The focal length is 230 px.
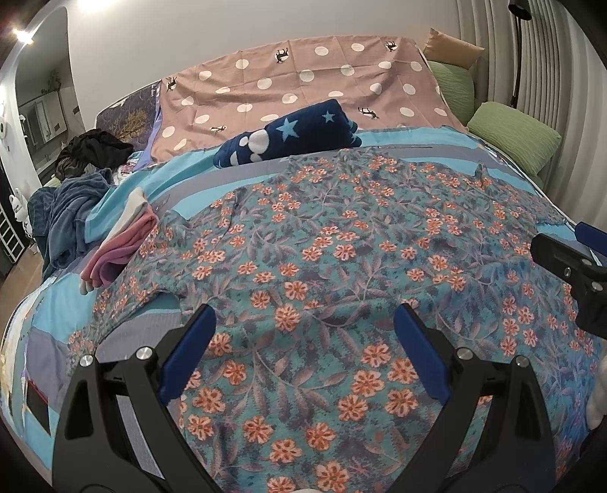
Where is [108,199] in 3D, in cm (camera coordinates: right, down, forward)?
(-65.1, -13.8, 56.8)

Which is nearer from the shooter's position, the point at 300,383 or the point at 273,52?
the point at 300,383

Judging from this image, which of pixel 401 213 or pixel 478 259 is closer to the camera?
pixel 478 259

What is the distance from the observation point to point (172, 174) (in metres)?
0.593

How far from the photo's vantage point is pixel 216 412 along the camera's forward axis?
0.118m

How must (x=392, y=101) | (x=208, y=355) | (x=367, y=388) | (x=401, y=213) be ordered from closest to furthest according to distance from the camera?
1. (x=367, y=388)
2. (x=208, y=355)
3. (x=401, y=213)
4. (x=392, y=101)

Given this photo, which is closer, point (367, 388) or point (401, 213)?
point (367, 388)

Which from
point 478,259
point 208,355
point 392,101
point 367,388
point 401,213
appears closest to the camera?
point 367,388

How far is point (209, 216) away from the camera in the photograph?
0.299 metres

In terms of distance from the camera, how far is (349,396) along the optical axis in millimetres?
120

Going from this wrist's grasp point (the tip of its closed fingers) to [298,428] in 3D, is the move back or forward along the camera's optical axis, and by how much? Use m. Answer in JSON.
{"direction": "back", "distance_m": 0.023}

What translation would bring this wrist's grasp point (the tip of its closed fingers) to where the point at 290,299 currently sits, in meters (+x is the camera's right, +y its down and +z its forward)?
(-0.010, 0.012, 0.053)

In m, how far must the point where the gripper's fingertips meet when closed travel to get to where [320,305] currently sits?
0.051

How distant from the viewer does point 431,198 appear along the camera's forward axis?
27.8cm

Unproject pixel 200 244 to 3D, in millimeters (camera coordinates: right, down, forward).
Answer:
(-116, 4, 247)

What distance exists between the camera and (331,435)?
0.102m

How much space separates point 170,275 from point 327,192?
22.6cm

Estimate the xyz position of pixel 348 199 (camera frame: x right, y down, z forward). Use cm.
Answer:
(5.8, -5.4, 29.7)

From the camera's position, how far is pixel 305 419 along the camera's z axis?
112mm

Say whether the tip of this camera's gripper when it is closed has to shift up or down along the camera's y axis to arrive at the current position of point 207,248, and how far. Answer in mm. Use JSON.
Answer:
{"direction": "up", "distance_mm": 26}

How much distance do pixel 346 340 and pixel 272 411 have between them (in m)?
0.070

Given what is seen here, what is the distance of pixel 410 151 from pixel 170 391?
1.663 feet

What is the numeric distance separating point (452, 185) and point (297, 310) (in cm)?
30.5

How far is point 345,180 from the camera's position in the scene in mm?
332

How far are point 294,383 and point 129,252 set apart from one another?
343 millimetres

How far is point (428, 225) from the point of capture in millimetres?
240

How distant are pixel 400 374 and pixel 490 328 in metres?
0.088
